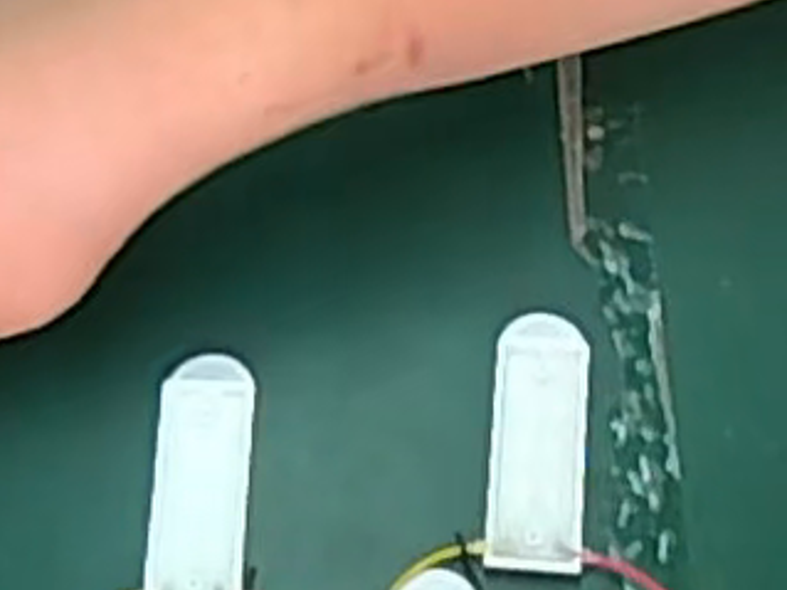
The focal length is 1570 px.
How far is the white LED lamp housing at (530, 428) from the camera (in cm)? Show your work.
Endpoints: (542, 312), (531, 572)
Real size ≈ 5.6 cm
Size in pixels = √((542 - 531)² + (572 - 312)²) = 260 px
Depth = focal length · real size / size in pixels = 1570 · 5.6 / 260 = 33.8 cm
